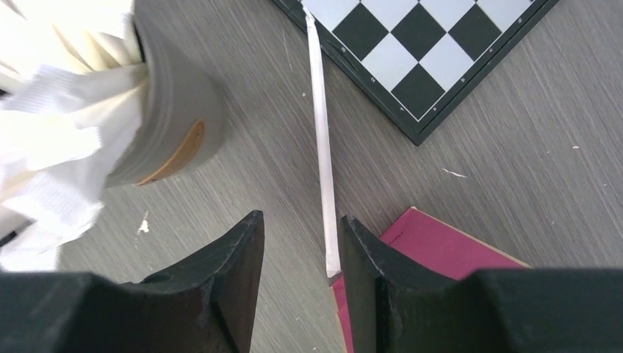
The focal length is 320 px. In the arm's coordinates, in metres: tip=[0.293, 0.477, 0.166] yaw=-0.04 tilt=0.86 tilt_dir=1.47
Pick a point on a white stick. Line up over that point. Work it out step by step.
White stick: pixel (330, 220)
Where the gripper would land: (293, 197)
Error right in the image ≈ 0.033 m
Error up in the image ≈ -0.020 m
Image right, in the arm's axes = (cos(yaw), sin(yaw)) = (cos(-0.04), sin(-0.04)) = (0.999, -0.040)
Image up, in the arm's axes = (-sin(yaw), cos(yaw)) = (0.040, 0.999)
Move = error right × image right + error up × image up = 0.033 × (0.999, -0.040) + (-0.020) × (0.040, 0.999) = (0.032, -0.021) m
New position = tip + move = (0.293, 0.477) + (0.032, -0.021) = (0.325, 0.456) m
Length of the move = √(0.032² + (-0.021)²) = 0.038 m
Already lined up (within 0.02 m)? 0.038 ≥ 0.02, so no
